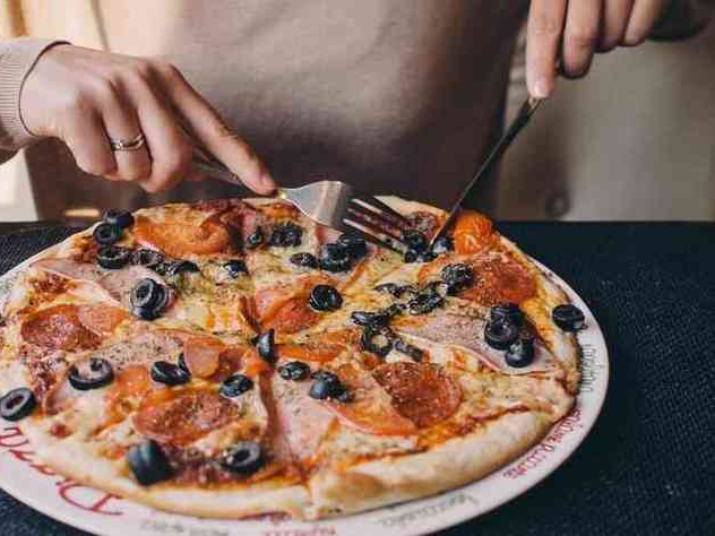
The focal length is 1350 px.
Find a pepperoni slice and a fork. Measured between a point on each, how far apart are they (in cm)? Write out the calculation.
Pepperoni slice: at (184, 416), depth ~ 66.4 cm
Fork: at (327, 205), depth ~ 80.4 cm
Difference across the image ~ 13.4 cm
Depth difference = 80.4 - 66.4 = 14.0 cm
Straight-line distance = sqrt(difference across the image**2 + depth difference**2) = sqrt(13.4**2 + 14.0**2) = 19.4 cm
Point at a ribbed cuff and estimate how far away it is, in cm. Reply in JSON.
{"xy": [14, 85], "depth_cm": 77.9}
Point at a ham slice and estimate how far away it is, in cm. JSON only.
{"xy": [472, 342], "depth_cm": 72.0}
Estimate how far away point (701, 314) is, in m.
0.799
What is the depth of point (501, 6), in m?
0.982
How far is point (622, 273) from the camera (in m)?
0.846
